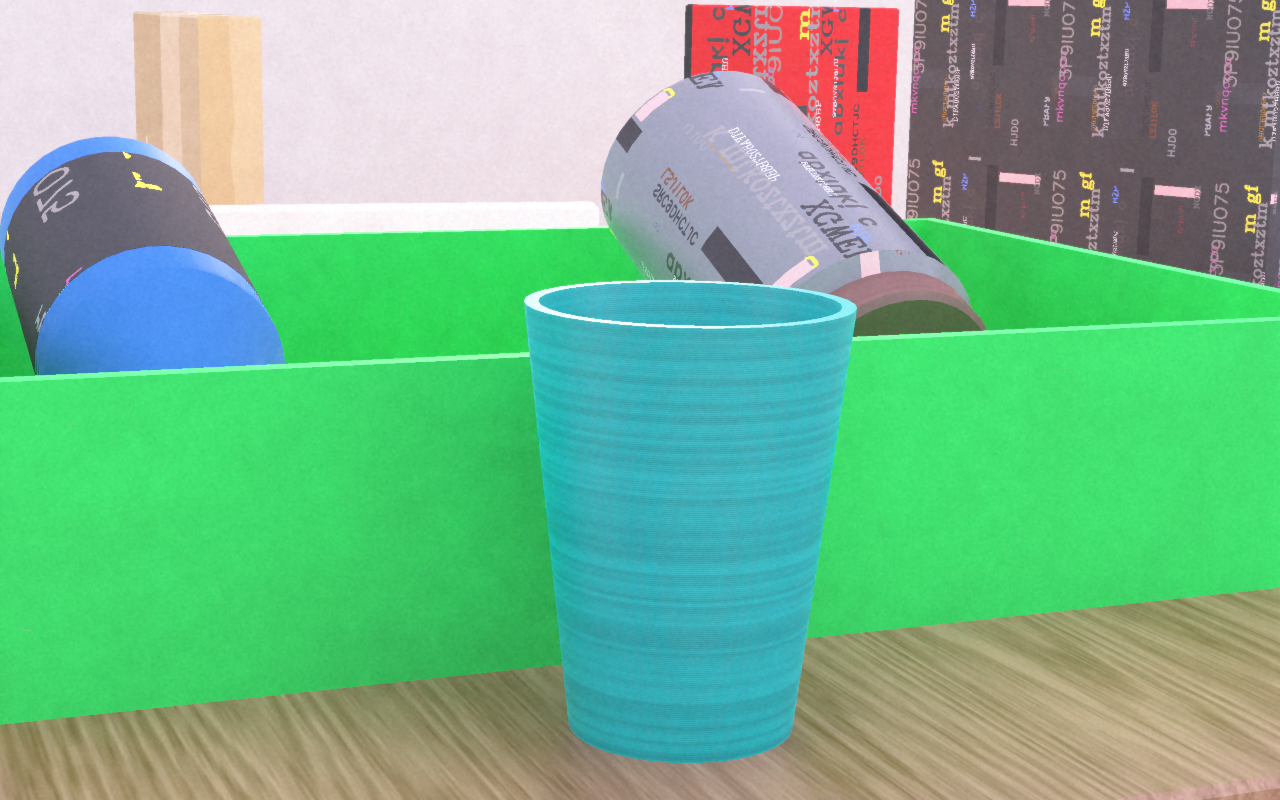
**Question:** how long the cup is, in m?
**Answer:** 0.109 m

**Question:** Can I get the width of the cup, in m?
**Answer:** 0.058 m

